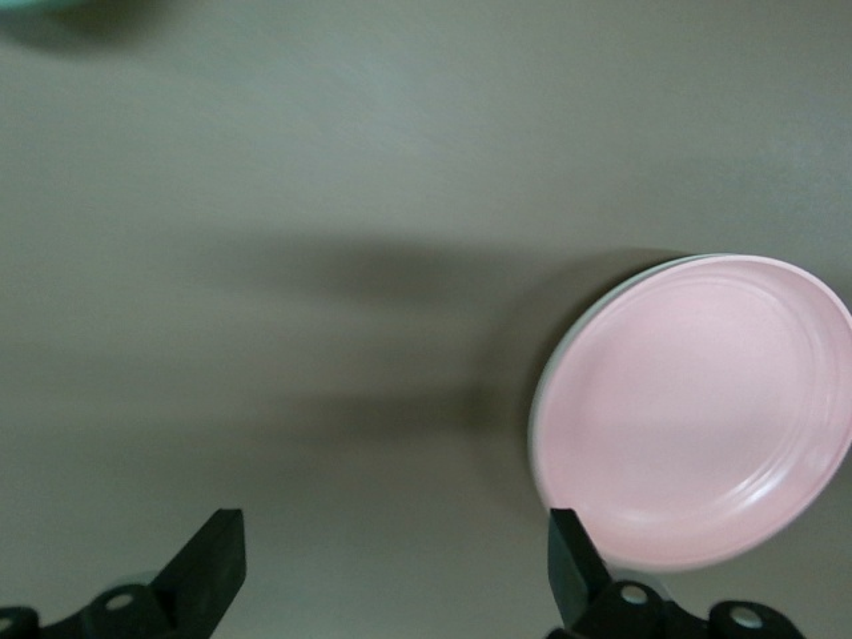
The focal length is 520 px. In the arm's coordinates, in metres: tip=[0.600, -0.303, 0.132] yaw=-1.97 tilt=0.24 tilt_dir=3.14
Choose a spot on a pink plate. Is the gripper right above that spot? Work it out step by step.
Pink plate: at (690, 426)
Going straight down, the gripper lands at: (389, 362)
Offset right in the image ≈ 0.183 m
Offset up in the image ≈ -0.050 m
Image right, in the arm's axes = (cos(yaw), sin(yaw)) = (cos(-1.97), sin(-1.97)) = (-0.389, -0.921)
Image up, in the arm's axes = (-sin(yaw), cos(yaw)) = (0.921, -0.389)
Move = offset right × image right + offset up × image up = 0.183 × (-0.389, -0.921) + (-0.050) × (0.921, -0.389) = (-0.117, -0.149) m
Target = tip + move = (0.600, -0.303) + (-0.117, -0.149) = (0.483, -0.452) m
Distance to move = √((-0.117)² + (-0.149)²) = 0.189 m
Lined up (within 0.02 m)? 0.189 ≥ 0.02, so no
